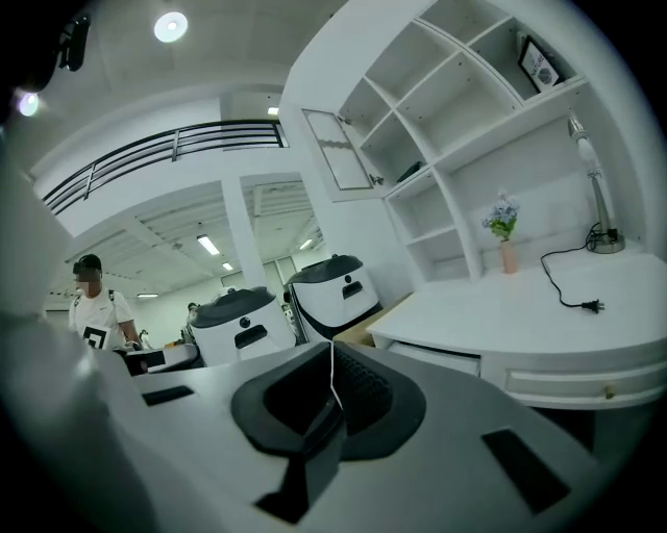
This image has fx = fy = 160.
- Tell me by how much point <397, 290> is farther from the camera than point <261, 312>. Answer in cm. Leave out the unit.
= 39.4
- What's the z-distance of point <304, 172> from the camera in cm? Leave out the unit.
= 176.5
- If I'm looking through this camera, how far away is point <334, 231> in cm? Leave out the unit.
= 164.1
